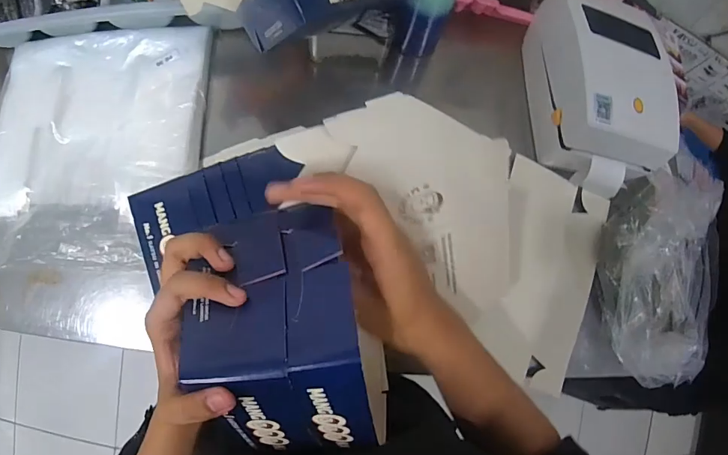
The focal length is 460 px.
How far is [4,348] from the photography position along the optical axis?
118.1 cm

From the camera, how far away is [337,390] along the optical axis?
9.17 inches

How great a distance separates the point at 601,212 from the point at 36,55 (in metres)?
0.875

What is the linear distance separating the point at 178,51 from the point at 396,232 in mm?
465

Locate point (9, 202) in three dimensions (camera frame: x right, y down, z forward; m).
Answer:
(-0.477, -0.045, 0.494)

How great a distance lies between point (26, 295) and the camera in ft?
1.592

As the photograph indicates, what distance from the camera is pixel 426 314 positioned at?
297 millimetres

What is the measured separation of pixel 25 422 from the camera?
3.751 feet

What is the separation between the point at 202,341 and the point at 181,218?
0.712ft

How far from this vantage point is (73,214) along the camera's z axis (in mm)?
504

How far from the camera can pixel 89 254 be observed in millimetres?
503

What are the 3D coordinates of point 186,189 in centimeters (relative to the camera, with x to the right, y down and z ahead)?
(-17.2, -3.9, 42.9)

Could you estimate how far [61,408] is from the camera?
1.167m

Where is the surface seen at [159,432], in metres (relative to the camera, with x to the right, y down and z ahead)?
(-0.139, 0.147, 0.281)

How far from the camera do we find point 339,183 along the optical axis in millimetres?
255
